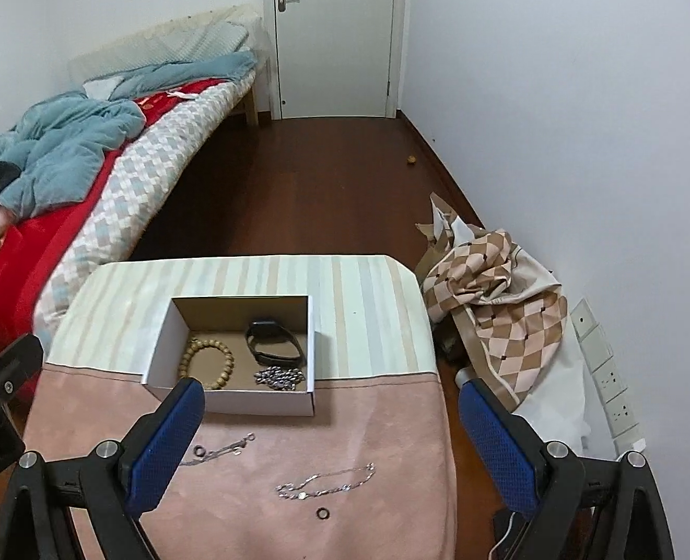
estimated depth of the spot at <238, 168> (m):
1.634
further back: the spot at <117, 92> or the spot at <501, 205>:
spot at <117, 92>
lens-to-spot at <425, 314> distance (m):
0.442
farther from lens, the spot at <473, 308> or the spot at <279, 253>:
spot at <279, 253>
